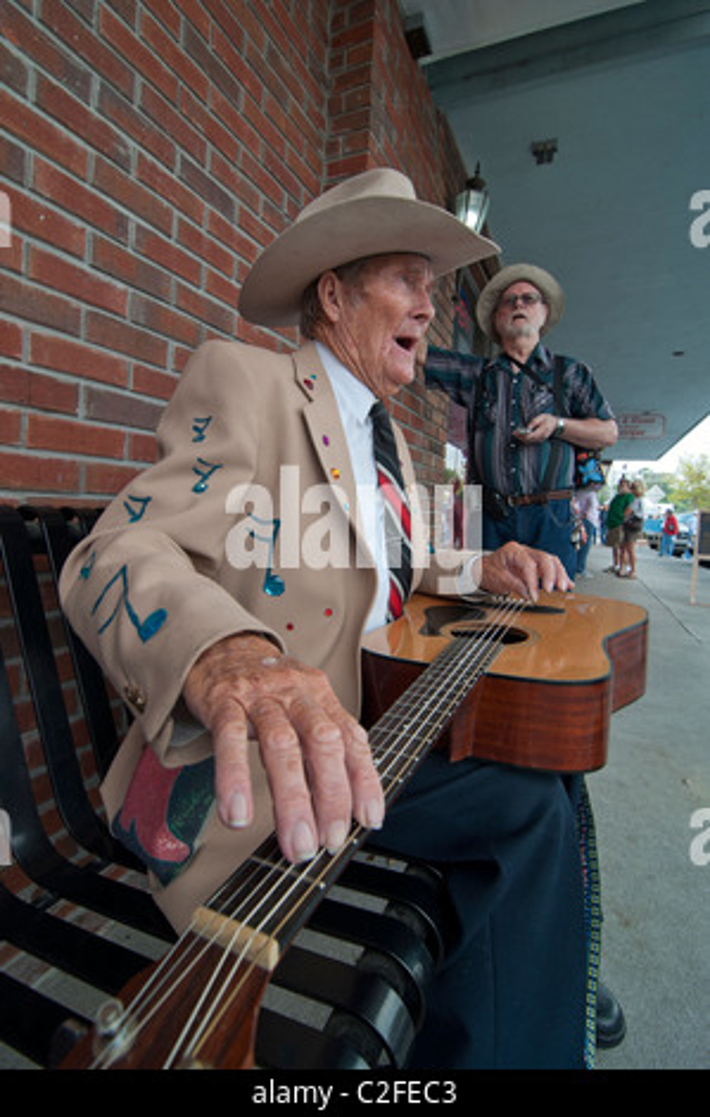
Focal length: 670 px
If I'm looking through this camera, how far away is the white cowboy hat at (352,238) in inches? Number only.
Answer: 40.7
